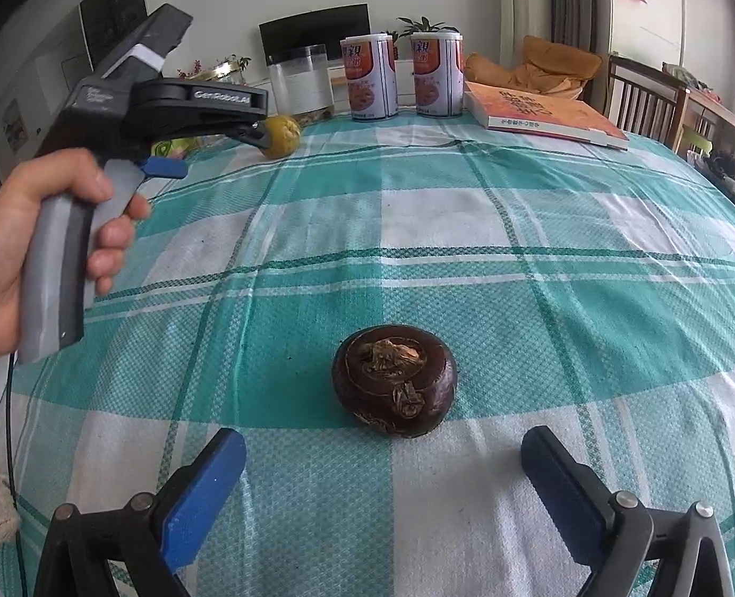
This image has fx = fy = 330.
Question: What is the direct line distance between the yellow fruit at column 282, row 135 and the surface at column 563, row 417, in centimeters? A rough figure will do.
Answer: 33 cm

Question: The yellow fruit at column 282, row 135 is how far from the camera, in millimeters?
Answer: 296 mm

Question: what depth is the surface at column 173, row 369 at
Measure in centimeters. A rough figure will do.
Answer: 14 cm

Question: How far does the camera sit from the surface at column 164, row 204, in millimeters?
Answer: 301 mm

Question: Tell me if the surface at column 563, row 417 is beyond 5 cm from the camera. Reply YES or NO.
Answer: YES

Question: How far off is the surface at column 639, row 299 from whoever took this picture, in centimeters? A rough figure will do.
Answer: 14 cm

